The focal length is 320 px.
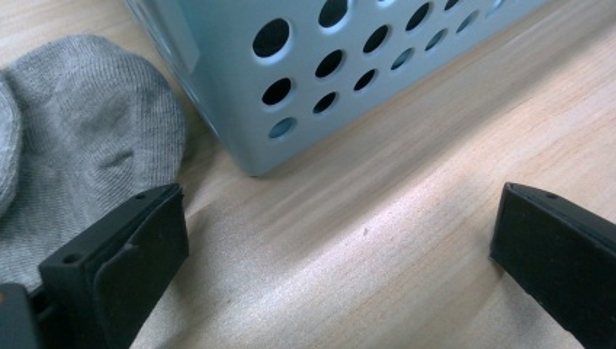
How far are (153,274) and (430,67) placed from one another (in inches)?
4.56

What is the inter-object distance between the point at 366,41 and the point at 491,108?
2.64 inches

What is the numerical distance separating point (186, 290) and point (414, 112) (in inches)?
3.87

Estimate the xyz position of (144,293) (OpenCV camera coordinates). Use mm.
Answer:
(-34, 24, 65)

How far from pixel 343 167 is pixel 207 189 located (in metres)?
0.046

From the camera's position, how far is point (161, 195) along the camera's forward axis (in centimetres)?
7.5

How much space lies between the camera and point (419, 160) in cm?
11.0

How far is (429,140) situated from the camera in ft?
0.373

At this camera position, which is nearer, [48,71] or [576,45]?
[48,71]

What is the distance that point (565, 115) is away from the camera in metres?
0.119

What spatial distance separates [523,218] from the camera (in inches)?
2.94

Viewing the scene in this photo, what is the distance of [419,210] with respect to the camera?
0.103 metres

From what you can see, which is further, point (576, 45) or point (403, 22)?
point (576, 45)

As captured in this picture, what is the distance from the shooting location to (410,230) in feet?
0.326

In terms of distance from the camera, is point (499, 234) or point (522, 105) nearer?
point (499, 234)

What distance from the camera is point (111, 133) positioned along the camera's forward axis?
0.312 feet

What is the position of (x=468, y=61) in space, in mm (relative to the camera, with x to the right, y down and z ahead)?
(66, -47, 130)

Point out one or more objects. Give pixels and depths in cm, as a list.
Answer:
- grey sock (80, 153): 9.6 cm
